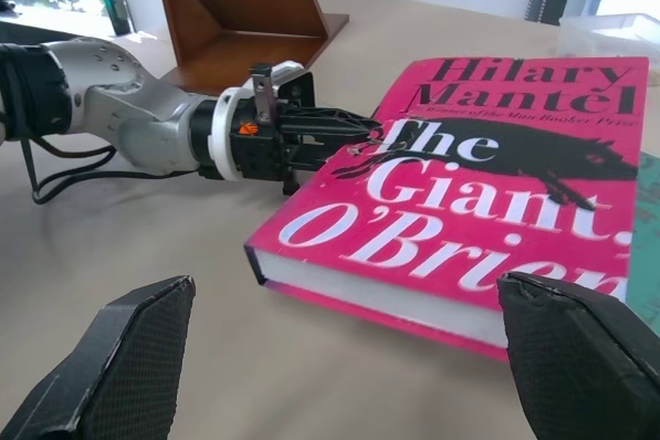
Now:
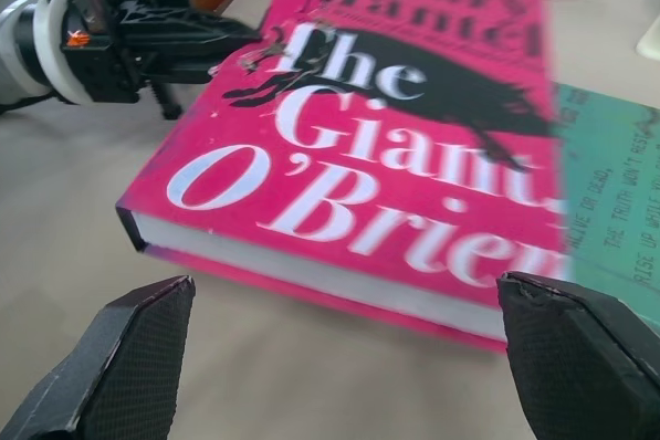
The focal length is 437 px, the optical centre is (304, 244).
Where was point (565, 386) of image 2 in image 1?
on the gripper
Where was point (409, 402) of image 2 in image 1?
out of view
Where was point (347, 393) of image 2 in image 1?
out of view
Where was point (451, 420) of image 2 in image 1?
out of view
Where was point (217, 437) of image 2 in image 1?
out of view
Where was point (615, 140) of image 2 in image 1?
out of view
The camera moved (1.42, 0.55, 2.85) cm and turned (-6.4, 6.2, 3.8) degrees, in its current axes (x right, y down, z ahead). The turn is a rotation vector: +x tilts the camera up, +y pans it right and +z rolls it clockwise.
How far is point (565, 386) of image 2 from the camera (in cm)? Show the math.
In image 1: it moves with the camera, so can't triangulate
Depth ≈ 7.3 cm
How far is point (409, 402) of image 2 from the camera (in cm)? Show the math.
In image 1: out of view, so can't triangulate
Depth ≈ 17.2 cm
